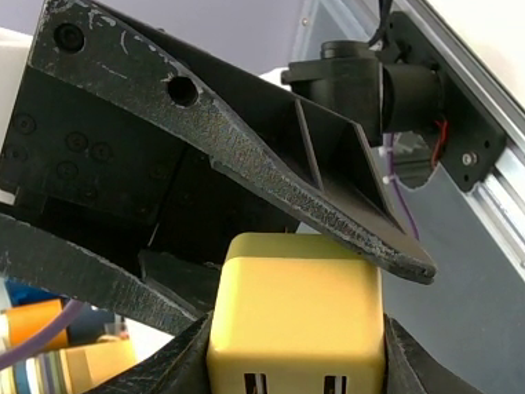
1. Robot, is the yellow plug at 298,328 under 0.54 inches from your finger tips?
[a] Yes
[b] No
[b] No
